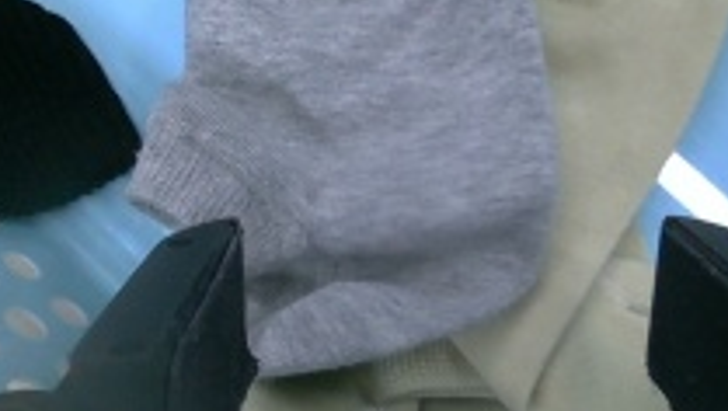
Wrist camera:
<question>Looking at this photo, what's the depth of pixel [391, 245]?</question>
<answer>It's roughly 5.7 in from the lens.</answer>
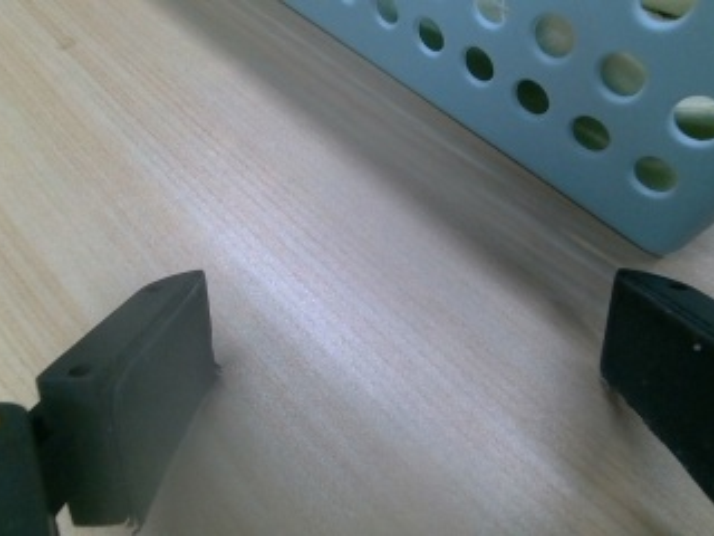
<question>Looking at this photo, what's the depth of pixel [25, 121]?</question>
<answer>It's roughly 5.6 in from the lens.</answer>
